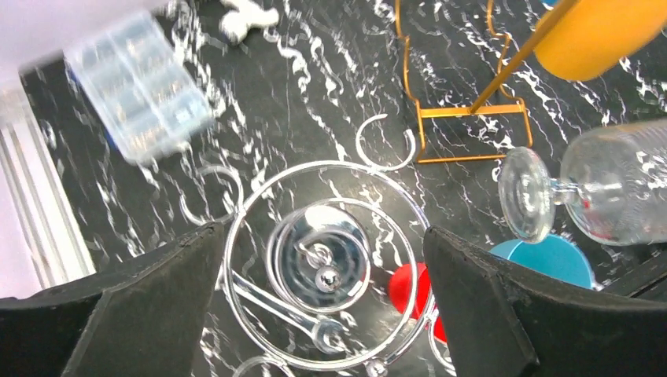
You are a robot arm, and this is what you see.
- Depth to the spot at pixel (21,217), please. Roughly is fine.
- 503 mm.
- What's the range from the camera to the spot at pixel (187,301)? Roughly is fine.
- 112 mm.
- I want the one farther from the camera, the spot at pixel (440,86) or the spot at pixel (191,317).
- The spot at pixel (440,86).
- What is the depth value of the spot at pixel (21,23)? Roughly is fine.
- 474 mm.
- Range to the spot at pixel (352,50)? Roughly is fine.
- 536 mm.
- Depth of the spot at pixel (99,299) from the viewer? Roughly is fine.
- 70 mm.
